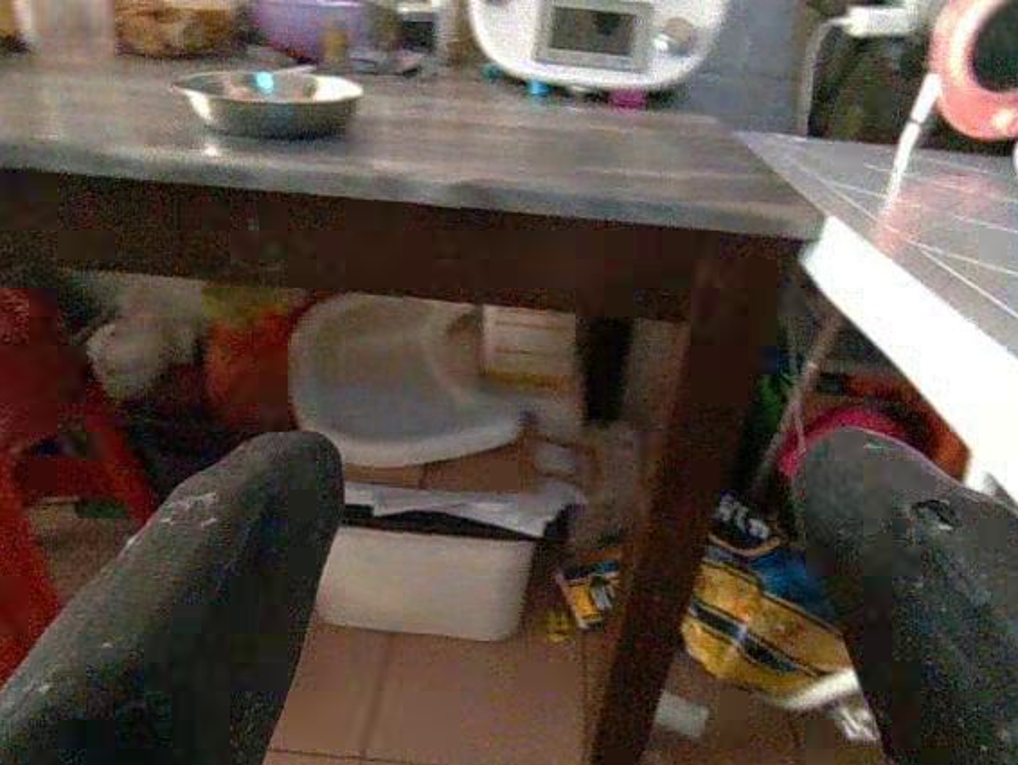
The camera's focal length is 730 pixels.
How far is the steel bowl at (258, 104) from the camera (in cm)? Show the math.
True size ≈ 11.2 cm
Edge pixels: (191, 104), (357, 104)
Apparent size = 357 - 191 = 166 px
Distance = focal length · true size / apparent size = 730 · 11.2 / 166 = 49.3 cm
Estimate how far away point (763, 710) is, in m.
0.947
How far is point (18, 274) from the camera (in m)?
0.862
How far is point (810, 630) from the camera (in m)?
0.878
